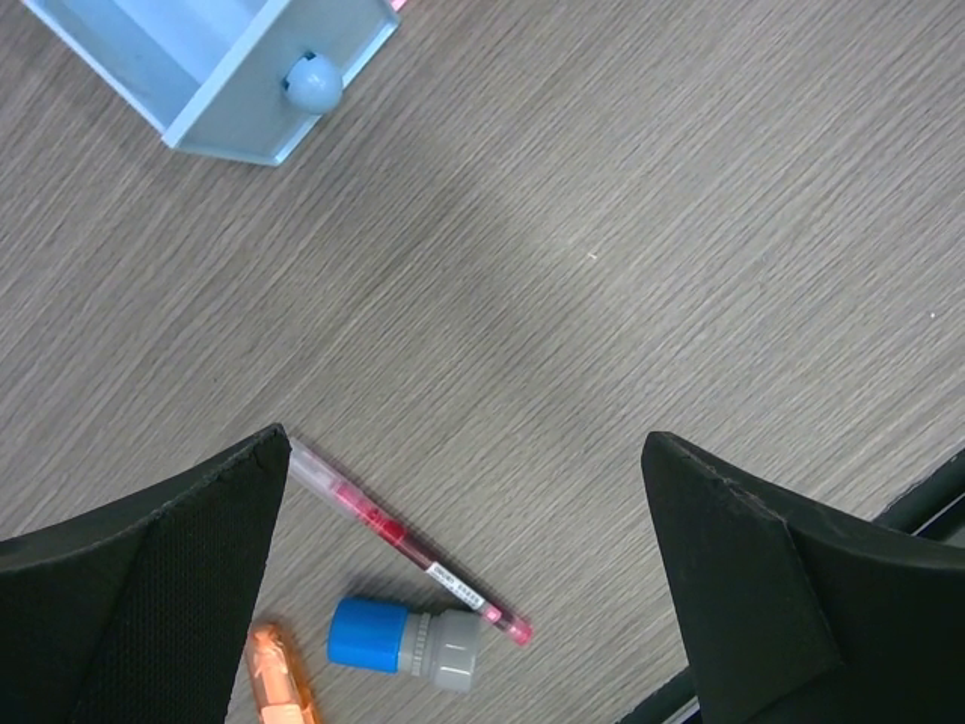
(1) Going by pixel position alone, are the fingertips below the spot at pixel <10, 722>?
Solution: Nope.
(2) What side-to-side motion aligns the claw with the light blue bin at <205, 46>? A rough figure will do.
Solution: 0.10 metres to the left or so.
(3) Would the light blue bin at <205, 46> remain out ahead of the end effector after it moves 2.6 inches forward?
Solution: yep
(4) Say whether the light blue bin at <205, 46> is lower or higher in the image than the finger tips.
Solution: In the image, the light blue bin at <205, 46> appears higher than the finger tips.
